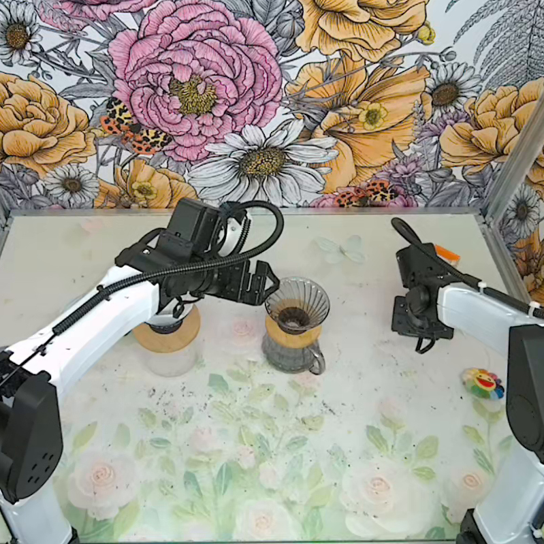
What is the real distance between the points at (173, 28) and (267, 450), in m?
0.768
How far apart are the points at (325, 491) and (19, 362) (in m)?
0.574
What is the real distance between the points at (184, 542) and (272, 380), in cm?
31.0
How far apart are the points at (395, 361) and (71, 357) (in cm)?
68.5
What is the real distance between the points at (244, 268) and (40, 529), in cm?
41.2
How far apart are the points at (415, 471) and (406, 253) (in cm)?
36.3
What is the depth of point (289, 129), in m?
1.109
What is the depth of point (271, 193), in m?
1.243
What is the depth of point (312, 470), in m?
0.859
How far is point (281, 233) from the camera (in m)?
0.667
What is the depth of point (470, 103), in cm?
106.1
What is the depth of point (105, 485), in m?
0.840
